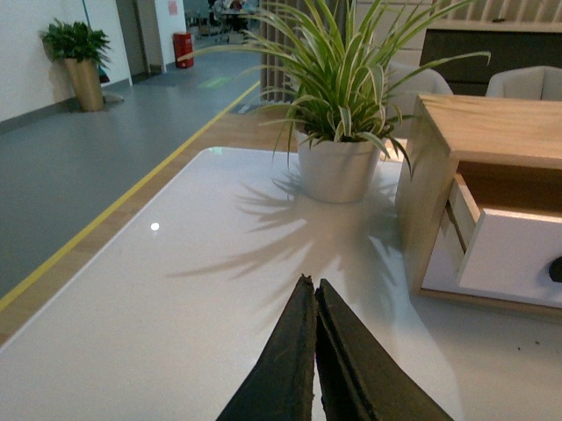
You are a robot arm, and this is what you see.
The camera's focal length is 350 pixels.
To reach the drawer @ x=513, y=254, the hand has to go right.
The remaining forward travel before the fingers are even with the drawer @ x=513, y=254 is 15.4 centimeters.
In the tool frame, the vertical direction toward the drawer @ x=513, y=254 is down.
